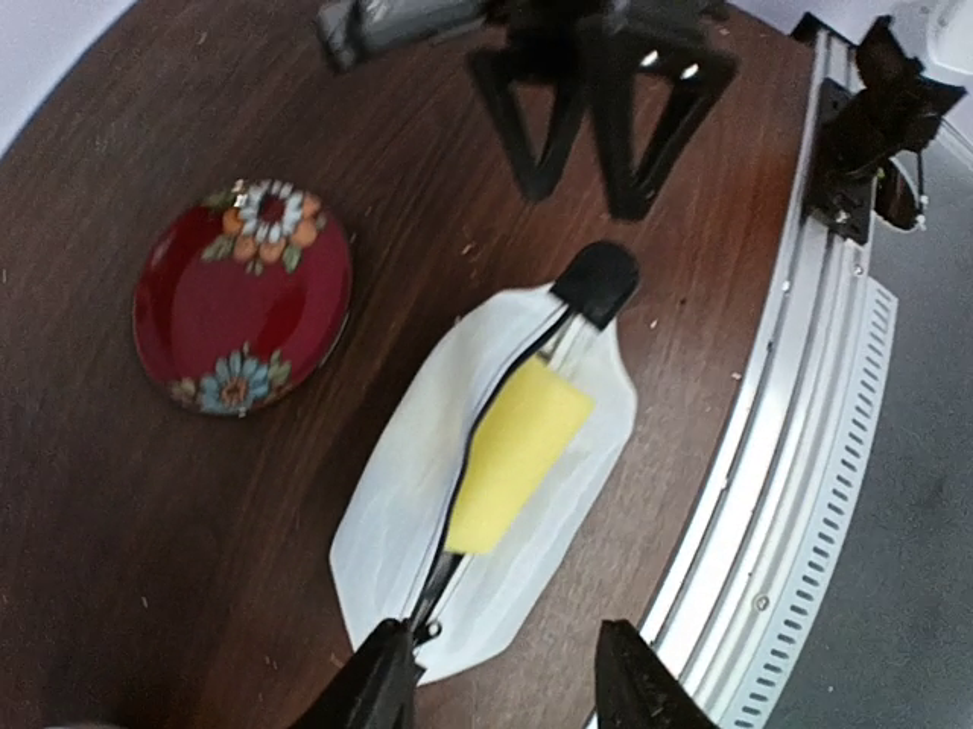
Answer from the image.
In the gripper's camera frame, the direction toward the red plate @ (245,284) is up.
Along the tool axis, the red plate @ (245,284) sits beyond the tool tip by 0.23 meters.
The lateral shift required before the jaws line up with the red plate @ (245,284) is 0.17 meters to the left.
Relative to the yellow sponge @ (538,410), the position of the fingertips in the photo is lower.
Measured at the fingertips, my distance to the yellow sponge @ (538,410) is 0.12 meters.
